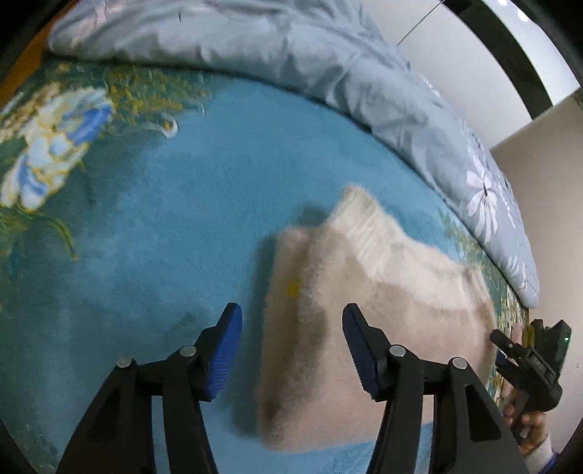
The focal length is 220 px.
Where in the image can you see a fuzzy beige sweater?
(364, 310)

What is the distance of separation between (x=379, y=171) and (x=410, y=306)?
0.626 feet

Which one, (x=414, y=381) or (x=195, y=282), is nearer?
(x=414, y=381)

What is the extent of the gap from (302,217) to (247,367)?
139mm

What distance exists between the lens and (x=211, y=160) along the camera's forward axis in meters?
0.190

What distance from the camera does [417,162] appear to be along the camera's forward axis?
333 millimetres

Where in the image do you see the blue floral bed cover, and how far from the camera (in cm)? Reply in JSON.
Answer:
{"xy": [164, 218], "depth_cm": 15.9}

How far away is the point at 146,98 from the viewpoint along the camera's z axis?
0.601 ft

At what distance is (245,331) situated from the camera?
157mm

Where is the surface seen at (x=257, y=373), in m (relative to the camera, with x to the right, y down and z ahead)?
(-0.025, 0.093, 0.150)

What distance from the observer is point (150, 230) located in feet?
0.497

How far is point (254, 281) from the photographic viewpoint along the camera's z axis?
0.566 ft

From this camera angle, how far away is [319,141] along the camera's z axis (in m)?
0.257

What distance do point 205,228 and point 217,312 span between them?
6.7 cm

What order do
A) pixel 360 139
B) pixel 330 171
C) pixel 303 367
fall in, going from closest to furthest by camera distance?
pixel 303 367, pixel 330 171, pixel 360 139

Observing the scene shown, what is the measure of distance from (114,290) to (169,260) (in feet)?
0.169

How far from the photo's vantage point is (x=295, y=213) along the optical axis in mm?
207

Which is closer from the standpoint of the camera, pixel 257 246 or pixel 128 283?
pixel 128 283

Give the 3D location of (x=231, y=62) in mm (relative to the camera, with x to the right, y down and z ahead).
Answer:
(-87, -272, 235)
